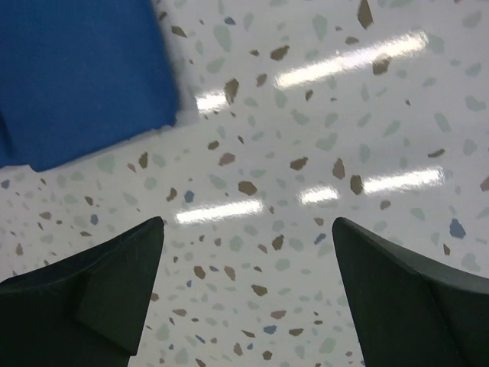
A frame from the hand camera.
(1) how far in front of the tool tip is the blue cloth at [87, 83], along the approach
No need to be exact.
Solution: About 7 in.
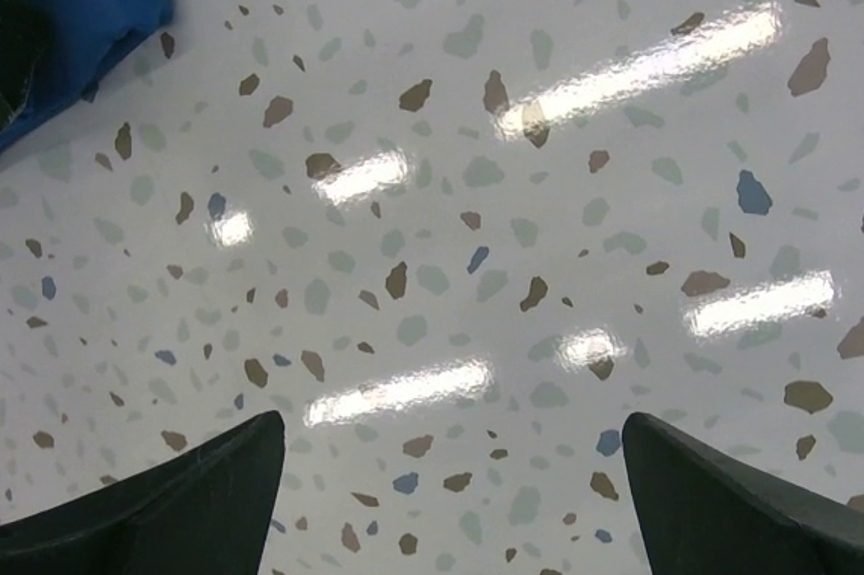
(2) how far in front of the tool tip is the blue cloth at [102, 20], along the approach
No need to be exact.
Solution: About 8 in.
